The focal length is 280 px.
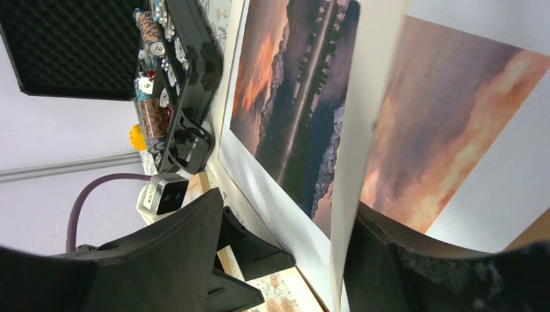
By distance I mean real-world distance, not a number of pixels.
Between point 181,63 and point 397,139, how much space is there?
35.4 centimetres

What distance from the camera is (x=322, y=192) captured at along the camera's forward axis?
0.277 metres

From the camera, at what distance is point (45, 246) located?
0.820 meters

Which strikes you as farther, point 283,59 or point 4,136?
point 4,136

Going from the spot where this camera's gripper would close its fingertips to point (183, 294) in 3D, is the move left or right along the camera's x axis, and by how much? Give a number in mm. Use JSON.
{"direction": "left", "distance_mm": 30}

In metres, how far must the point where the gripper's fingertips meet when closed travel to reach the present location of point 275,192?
0.196

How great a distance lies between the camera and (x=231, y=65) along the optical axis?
38.2 cm

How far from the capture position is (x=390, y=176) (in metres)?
0.215

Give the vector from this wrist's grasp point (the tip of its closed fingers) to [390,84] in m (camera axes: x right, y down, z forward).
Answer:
(0.083, -0.072, 0.054)

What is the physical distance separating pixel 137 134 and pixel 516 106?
0.681m

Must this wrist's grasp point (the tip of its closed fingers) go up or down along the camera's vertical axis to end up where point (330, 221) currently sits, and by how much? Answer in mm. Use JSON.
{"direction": "down", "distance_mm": 43}

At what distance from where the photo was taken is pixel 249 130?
14.65 inches

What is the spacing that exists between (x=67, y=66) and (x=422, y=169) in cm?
64.6

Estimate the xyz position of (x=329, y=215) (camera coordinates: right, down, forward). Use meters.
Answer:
(0.051, 0.055, 0.273)

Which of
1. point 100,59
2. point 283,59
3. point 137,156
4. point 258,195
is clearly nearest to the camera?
point 283,59

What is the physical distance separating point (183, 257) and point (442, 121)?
0.172m

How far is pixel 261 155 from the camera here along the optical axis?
35.7 centimetres

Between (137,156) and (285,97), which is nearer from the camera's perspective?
(285,97)

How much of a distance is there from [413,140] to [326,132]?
0.273ft

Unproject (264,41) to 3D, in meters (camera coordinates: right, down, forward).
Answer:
(-0.014, -0.133, 0.316)

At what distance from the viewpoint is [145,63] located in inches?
21.00

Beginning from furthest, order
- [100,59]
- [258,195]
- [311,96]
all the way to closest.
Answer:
[100,59] > [258,195] > [311,96]

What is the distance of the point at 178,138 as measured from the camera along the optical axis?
1.601 ft

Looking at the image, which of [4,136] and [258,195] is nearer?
[258,195]

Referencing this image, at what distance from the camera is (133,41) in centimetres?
54.6

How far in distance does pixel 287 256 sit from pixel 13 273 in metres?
0.314

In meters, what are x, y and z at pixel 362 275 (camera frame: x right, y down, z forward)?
(0.029, 0.040, 0.096)
